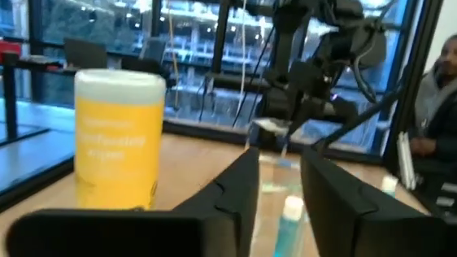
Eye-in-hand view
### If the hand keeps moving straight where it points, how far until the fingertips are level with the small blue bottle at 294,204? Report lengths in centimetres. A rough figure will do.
Approx. 17 centimetres

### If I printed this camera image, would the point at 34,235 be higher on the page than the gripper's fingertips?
No

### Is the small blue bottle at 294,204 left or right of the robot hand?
Right

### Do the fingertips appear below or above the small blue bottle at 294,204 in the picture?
Above

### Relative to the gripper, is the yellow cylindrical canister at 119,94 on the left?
Yes

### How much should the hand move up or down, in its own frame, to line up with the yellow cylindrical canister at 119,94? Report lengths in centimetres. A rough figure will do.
3 centimetres down

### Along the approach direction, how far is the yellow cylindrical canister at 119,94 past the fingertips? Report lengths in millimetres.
Approx. 194 millimetres

